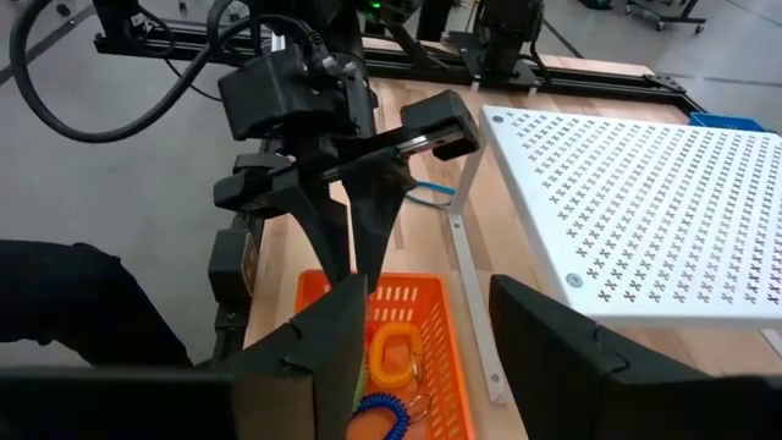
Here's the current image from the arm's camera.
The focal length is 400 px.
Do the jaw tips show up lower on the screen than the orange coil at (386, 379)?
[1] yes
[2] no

[2] no

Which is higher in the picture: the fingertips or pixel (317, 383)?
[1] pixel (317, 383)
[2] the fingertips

[2] the fingertips

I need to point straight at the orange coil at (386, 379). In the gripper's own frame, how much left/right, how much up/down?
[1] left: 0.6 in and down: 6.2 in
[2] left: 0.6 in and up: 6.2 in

[1] left: 0.6 in and down: 6.2 in

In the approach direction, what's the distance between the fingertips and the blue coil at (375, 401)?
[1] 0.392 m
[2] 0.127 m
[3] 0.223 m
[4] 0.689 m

[2] 0.127 m

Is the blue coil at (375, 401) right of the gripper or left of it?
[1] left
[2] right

[1] left

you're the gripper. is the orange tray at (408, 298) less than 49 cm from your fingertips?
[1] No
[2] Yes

[2] Yes

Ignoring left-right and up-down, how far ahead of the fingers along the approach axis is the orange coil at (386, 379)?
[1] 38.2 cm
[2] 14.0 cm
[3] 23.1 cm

[2] 14.0 cm

